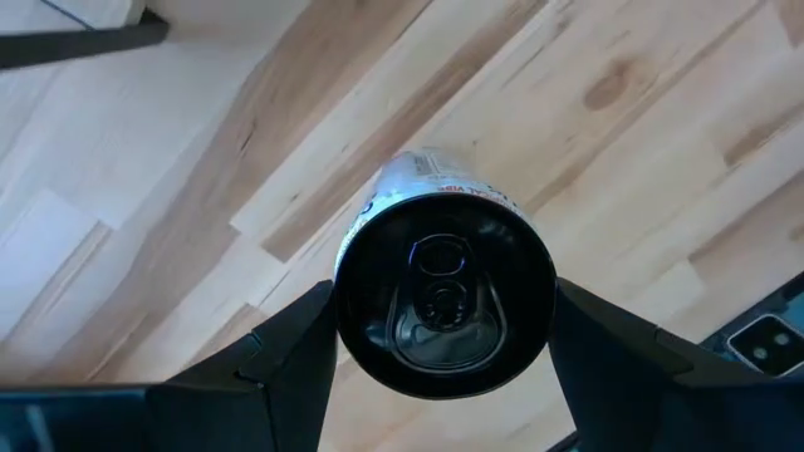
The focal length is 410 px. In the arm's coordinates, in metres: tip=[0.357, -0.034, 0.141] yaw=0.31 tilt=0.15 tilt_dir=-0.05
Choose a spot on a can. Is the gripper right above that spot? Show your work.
Can: at (445, 289)
Where the gripper would land: (442, 301)
Error right in the picture ≈ -0.002 m
Error up in the picture ≈ 0.011 m
Picture right, in the arm's axes = (cos(yaw), sin(yaw)) = (cos(0.31), sin(0.31)) = (0.952, 0.305)
Picture up, in the arm's axes = (-sin(yaw), cos(yaw)) = (-0.305, 0.952)
Move = error right * picture right + error up * picture up = -0.002 * (0.952, 0.305) + 0.011 * (-0.305, 0.952) = (-0.005, 0.010) m
New position = tip + move = (0.357, -0.034) + (-0.005, 0.010) = (0.352, -0.024) m
Distance to move = sqrt((-0.005)^2 + 0.010^2) = 0.011 m
Lined up (within 0.02 m)? 0.011 < 0.02, so yes
